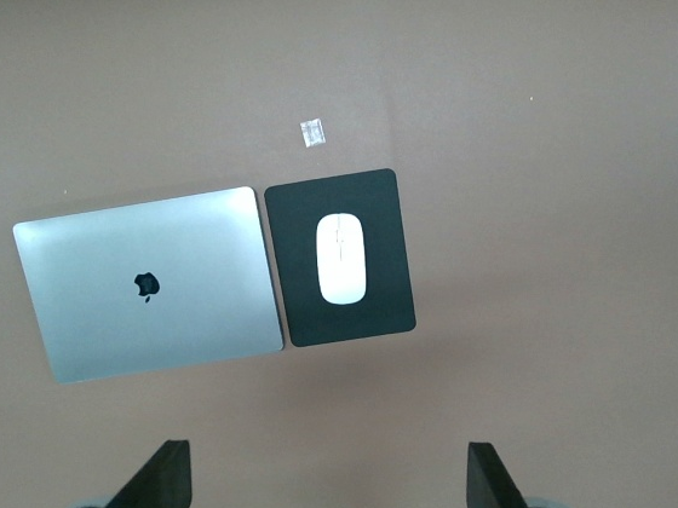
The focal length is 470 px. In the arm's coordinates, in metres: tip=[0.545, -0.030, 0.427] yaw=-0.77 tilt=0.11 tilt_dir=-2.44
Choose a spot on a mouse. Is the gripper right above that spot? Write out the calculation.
Mouse: pixel (343, 259)
Going straight down, the gripper lands at: (355, 261)
Error right in the picture ~ -0.014 m
Error up in the picture ~ 0.003 m
Picture right, in the arm's axes = (cos(yaw), sin(yaw)) = (cos(-0.77), sin(-0.77)) = (0.718, -0.696)
Picture up, in the arm's axes = (-sin(yaw), cos(yaw)) = (0.696, 0.718)
Move = error right * picture right + error up * picture up = -0.014 * (0.718, -0.696) + 0.003 * (0.696, 0.718) = (-0.008, 0.012) m
Target = tip + move = (0.545, -0.030) + (-0.008, 0.012) = (0.537, -0.018) m
Length of the move = sqrt((-0.008)**2 + 0.012**2) = 0.014 m
Lined up (within 0.02 m)? 0.014 < 0.02, so yes
